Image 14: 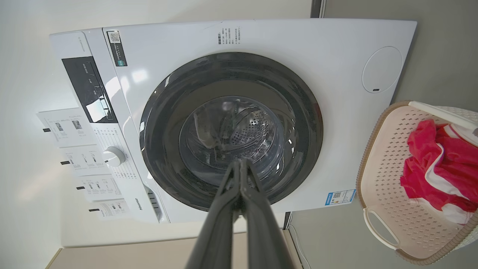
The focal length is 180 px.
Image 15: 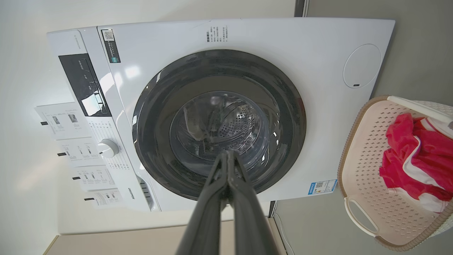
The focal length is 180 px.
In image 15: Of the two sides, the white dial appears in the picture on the left.
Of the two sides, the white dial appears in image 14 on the left.
